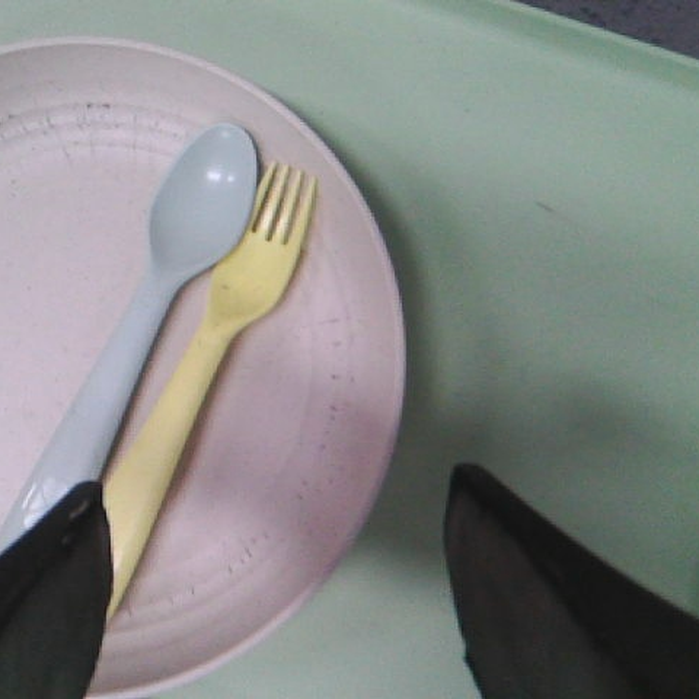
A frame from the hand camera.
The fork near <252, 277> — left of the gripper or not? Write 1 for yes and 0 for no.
1
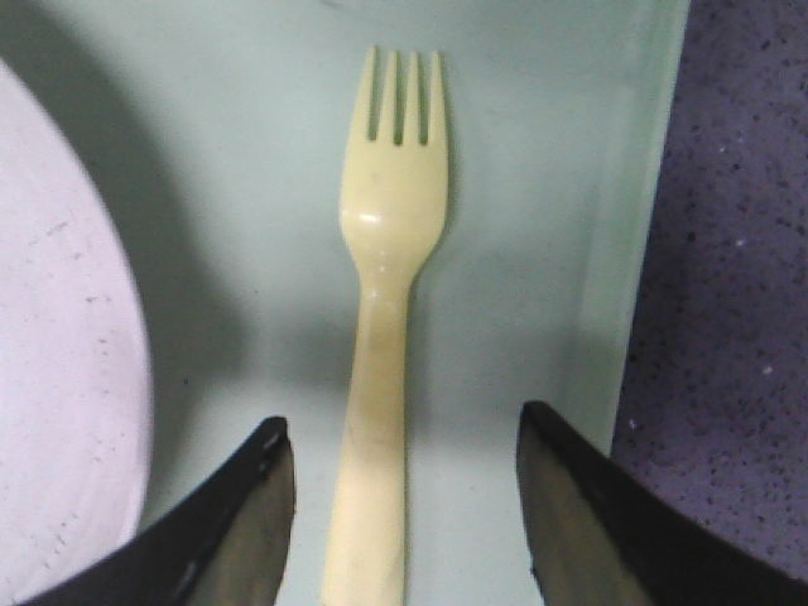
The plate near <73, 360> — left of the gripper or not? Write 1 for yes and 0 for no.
1
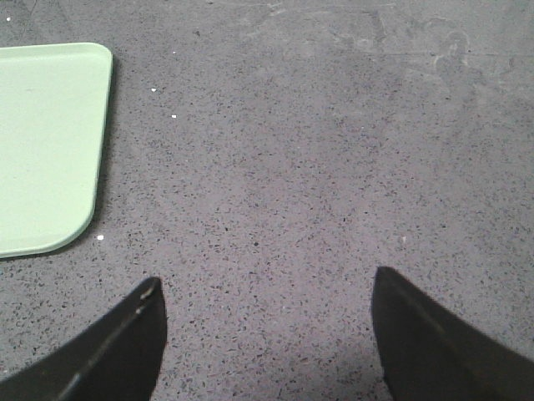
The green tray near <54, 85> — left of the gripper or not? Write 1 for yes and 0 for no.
1
